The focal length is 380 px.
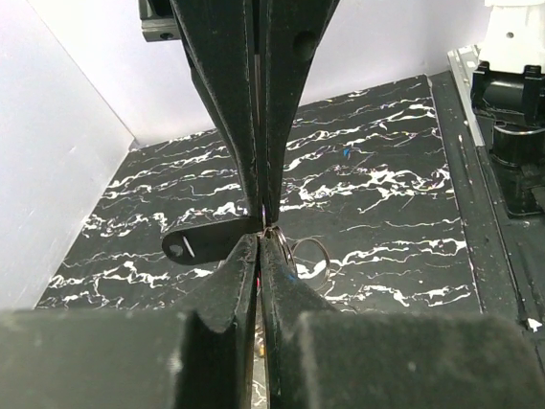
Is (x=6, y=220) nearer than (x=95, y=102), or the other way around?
(x=6, y=220)

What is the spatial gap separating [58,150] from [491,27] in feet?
2.52

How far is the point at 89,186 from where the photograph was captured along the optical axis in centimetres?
82.1

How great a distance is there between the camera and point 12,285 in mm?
640

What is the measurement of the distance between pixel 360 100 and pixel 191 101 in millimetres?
383

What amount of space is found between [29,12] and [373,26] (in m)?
0.67

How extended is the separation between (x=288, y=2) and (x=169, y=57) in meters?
0.75

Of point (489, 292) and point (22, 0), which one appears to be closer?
point (489, 292)

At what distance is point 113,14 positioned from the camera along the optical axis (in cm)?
72.1

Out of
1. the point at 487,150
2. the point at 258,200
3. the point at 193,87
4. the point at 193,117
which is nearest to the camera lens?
the point at 258,200

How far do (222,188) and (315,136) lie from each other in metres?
0.19

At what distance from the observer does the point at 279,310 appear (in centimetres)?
7.4

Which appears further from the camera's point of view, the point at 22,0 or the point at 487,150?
the point at 22,0

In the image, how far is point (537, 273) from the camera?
1.273 feet

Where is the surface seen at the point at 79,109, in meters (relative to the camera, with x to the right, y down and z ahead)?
(-0.431, -0.211, 0.817)

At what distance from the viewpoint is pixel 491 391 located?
3.0 centimetres

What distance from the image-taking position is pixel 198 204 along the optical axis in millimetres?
679

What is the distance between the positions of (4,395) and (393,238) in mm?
481

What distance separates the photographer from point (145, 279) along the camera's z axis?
60.1cm

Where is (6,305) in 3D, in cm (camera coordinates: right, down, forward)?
(-45.6, 17.2, 62.6)

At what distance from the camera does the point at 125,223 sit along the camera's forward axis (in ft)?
2.39

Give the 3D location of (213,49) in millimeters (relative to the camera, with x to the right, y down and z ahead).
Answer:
(-18, -46, 110)

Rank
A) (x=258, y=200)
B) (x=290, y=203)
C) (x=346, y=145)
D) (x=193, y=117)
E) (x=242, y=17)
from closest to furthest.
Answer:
(x=242, y=17), (x=258, y=200), (x=290, y=203), (x=346, y=145), (x=193, y=117)
